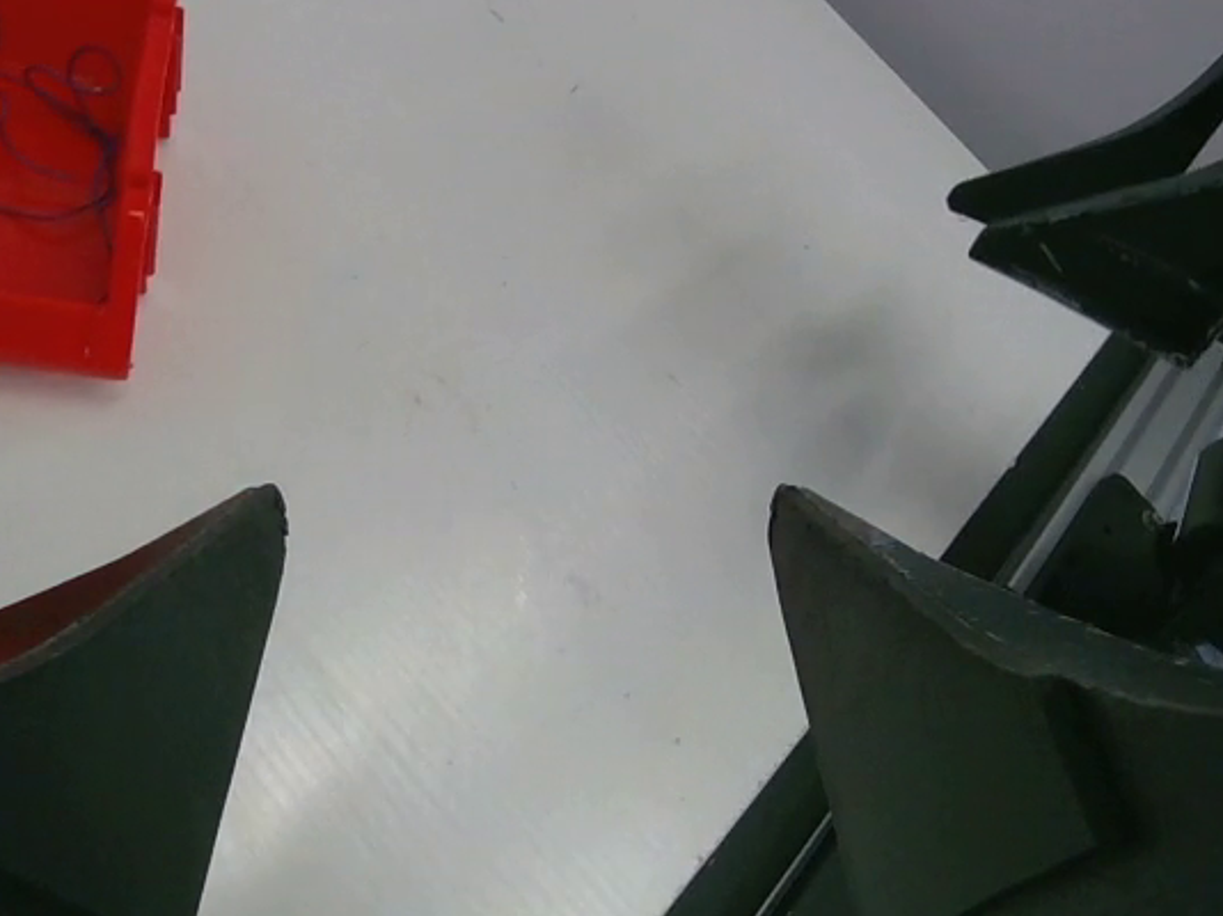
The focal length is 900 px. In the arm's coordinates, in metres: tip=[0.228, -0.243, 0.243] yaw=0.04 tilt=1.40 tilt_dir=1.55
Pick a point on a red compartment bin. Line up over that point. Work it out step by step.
Red compartment bin: pixel (74, 280)
Spot straight below the gripper: (307, 735)
Error right in the picture: about -0.119 m
Error up in the picture: about 0.173 m
Picture right, in the arm's axes = (cos(yaw), sin(yaw)) = (cos(0.04), sin(0.04)) = (0.999, 0.040)
Picture up, in the arm's axes = (-sin(yaw), cos(yaw)) = (-0.040, 0.999)
Move = error right * picture right + error up * picture up = -0.119 * (0.999, 0.040) + 0.173 * (-0.040, 0.999) = (-0.126, 0.168) m
New position = tip + move = (0.228, -0.243) + (-0.126, 0.168) = (0.102, -0.075) m
Length of the move = sqrt((-0.126)^2 + 0.168^2) = 0.210 m
Already lined up (within 0.02 m)? 0.210 >= 0.02, so no
